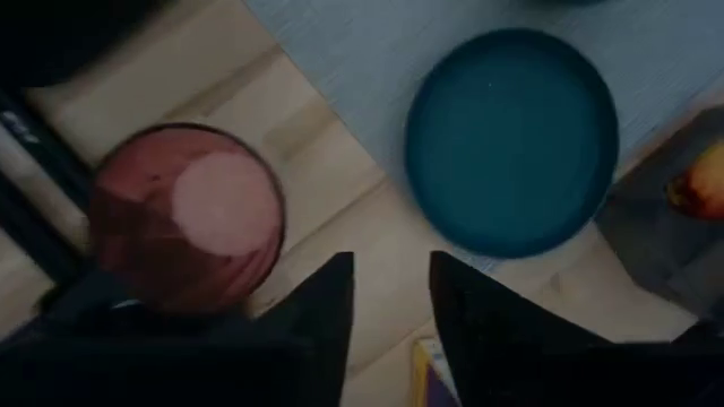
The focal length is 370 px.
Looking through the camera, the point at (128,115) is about 30.3 centimetres away.
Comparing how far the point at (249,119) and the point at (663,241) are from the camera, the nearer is the point at (249,119).
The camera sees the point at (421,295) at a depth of 35.5 centimetres.
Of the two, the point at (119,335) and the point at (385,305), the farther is the point at (385,305).
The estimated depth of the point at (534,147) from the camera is 34.4 centimetres.
